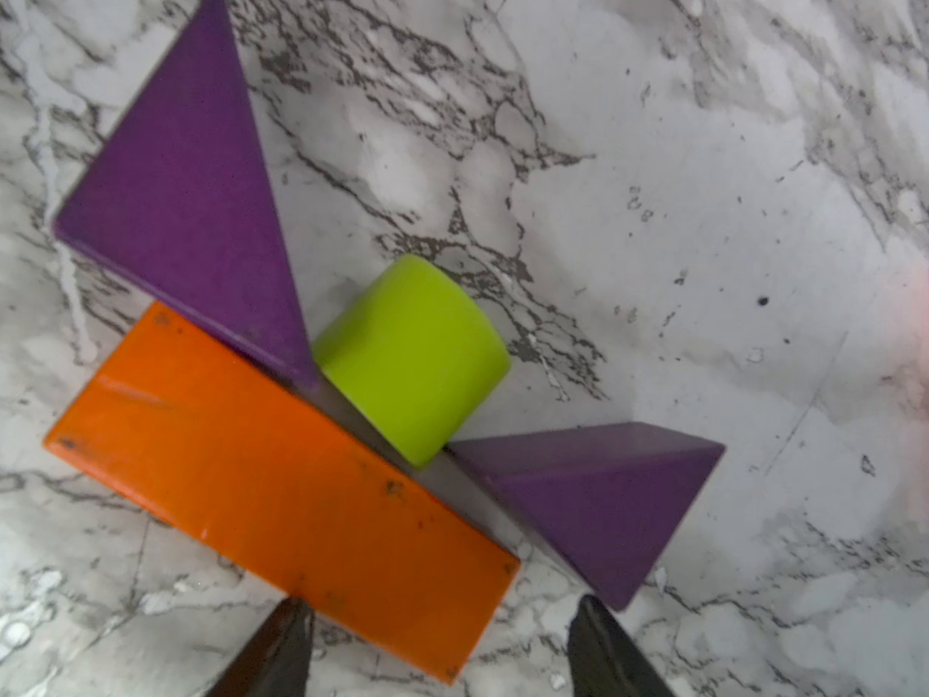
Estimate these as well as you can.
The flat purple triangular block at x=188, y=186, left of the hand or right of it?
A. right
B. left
B
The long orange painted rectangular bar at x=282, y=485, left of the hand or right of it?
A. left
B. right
A
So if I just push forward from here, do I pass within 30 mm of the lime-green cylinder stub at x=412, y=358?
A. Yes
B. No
B
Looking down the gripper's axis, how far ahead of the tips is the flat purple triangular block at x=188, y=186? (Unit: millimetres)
11 mm.
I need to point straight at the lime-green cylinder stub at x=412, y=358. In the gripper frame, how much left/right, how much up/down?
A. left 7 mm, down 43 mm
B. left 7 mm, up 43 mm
B
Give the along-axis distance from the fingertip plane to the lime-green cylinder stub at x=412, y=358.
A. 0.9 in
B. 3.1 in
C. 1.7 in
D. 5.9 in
A
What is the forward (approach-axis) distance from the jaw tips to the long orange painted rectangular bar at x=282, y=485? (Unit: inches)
0.3 in.
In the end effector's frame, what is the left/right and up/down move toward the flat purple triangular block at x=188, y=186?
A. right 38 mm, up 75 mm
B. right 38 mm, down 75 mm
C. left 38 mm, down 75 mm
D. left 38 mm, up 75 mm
D
